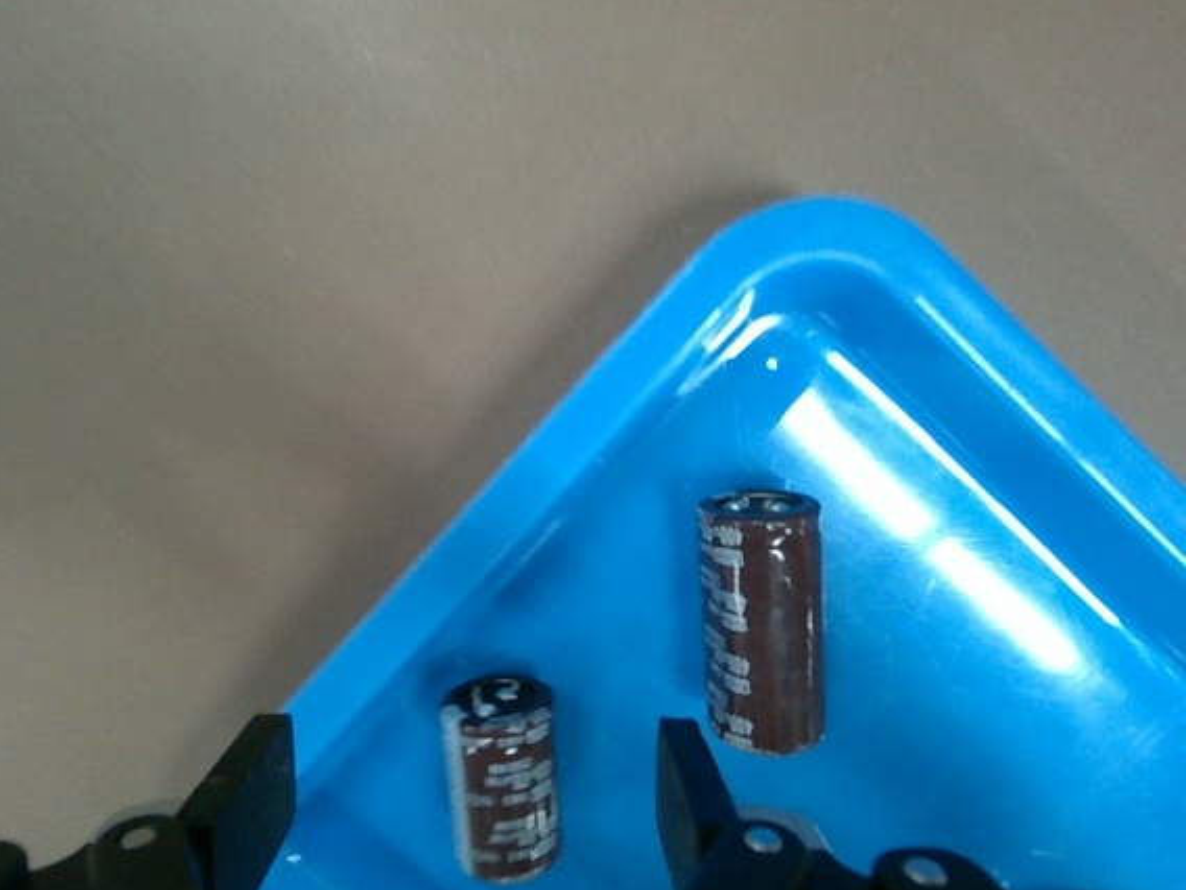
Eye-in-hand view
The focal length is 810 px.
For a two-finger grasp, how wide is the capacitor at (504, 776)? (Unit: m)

0.026 meters

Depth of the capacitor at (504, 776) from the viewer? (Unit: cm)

20.0 centimeters

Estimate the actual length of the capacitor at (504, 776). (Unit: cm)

5.1 centimeters

